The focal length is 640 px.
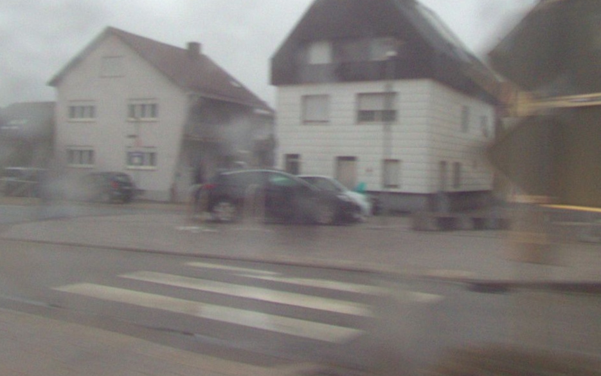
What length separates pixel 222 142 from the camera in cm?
3926

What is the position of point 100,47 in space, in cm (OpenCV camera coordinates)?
(-1229, -834, 3874)

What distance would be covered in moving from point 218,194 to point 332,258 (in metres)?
7.08

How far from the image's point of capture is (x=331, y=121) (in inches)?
1287

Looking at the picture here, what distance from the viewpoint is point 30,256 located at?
1010 centimetres

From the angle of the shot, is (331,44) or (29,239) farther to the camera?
(331,44)

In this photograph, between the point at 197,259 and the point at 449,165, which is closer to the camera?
the point at 197,259

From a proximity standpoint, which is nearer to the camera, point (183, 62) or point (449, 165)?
point (449, 165)

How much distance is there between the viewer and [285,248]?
11175 mm

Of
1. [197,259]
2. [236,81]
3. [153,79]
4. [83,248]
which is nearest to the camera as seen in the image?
[197,259]

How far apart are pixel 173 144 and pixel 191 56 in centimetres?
978

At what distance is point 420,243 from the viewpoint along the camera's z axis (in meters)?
12.1

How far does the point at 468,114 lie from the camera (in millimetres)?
35970

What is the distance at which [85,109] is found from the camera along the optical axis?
3972 centimetres

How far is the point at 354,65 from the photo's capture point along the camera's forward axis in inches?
1253

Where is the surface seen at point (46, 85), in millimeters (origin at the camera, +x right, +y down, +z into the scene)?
(-16187, -6325, 40193)

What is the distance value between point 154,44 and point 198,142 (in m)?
7.69

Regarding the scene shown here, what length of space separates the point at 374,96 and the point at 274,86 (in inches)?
228

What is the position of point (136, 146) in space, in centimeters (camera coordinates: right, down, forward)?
(-908, -225, 3517)

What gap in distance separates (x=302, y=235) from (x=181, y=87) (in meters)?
24.3

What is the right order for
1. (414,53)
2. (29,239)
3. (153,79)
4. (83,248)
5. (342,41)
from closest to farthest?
(83,248) → (29,239) → (414,53) → (342,41) → (153,79)

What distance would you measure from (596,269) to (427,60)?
22.4 meters

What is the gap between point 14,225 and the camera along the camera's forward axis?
14766mm
